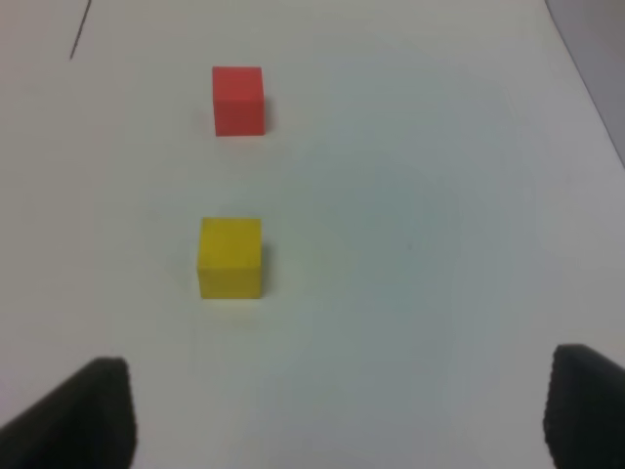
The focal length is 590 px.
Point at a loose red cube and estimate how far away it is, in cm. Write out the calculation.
Location: (238, 100)
Edges: (238, 66), (238, 136)
Span in pixels = 136 − 66 = 70 px
True span ≈ 5.6 cm
Distance from the camera = focal length × true span ÷ span in pixels = 590 × 5.6 ÷ 70 = 47.2 cm
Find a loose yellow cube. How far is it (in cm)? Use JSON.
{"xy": [230, 257], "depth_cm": 38.3}
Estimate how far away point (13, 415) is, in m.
0.35
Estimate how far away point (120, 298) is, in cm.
40.2
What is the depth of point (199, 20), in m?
0.61
